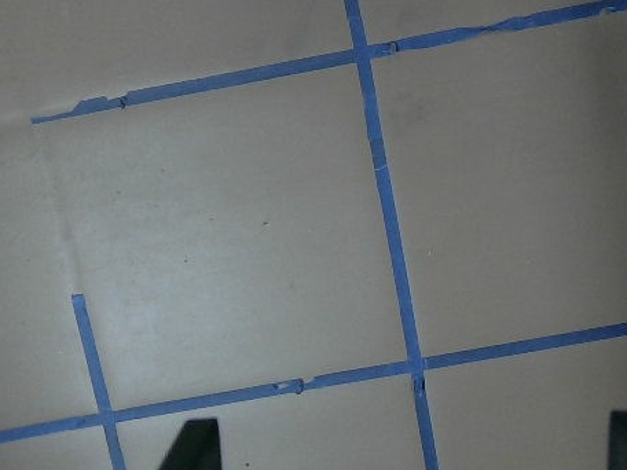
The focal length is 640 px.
For this image, determine the depth of the spot at [175, 286]. Measure in inches. Digits only.
=> 19.8
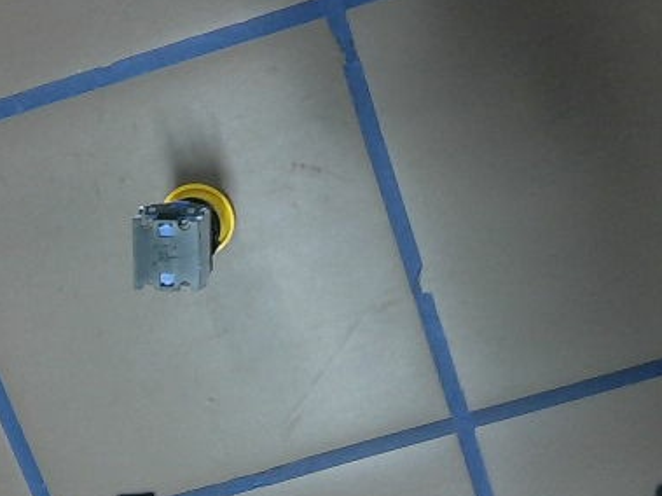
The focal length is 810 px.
For this image, determine the depth of the spot at [348, 227]. Measure in inches. Digits only.
=> 16.9
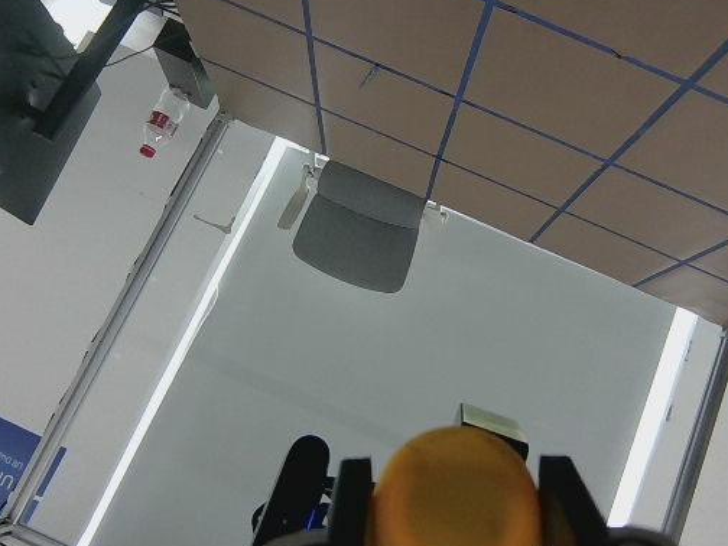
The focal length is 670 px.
For this image, determine the depth of the spot at [280, 28]. Measure in inches. Digits only.
=> 39.4
